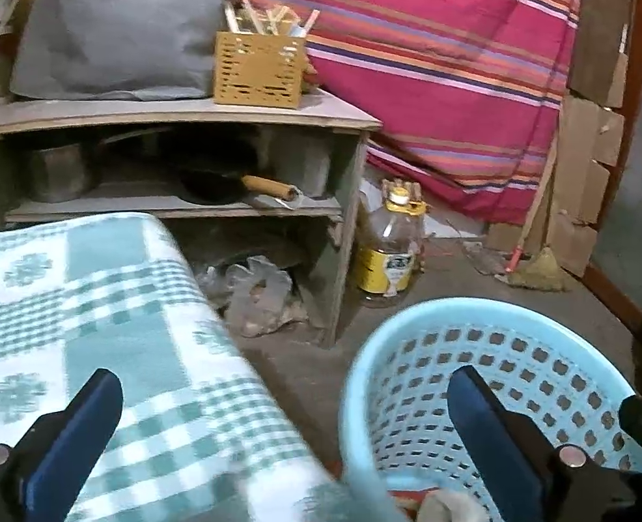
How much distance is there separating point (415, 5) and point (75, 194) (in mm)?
979

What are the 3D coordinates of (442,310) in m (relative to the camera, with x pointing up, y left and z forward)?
(-0.039, -0.096, 0.307)

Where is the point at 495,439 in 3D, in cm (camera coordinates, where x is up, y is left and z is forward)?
(-4.3, -4.3, 8.4)

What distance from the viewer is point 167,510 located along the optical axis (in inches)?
6.32

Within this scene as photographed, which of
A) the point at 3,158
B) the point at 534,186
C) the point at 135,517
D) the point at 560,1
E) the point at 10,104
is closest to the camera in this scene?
the point at 135,517

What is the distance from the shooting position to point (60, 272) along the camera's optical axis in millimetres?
303

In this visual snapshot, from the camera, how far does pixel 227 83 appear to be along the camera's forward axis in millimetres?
637

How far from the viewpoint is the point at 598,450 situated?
0.828 feet

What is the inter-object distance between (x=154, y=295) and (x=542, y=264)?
1461mm

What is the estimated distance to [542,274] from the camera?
4.492ft

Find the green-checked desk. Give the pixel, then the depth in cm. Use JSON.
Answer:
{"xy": [126, 315], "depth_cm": 27.3}

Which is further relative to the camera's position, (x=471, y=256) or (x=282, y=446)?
(x=471, y=256)

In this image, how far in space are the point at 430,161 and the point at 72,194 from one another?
3.314 feet

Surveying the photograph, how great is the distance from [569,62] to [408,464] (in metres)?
1.514

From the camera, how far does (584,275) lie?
1427mm

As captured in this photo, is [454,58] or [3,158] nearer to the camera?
[3,158]

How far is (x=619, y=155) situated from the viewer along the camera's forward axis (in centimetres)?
120.5

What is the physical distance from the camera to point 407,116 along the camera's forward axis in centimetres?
110.4
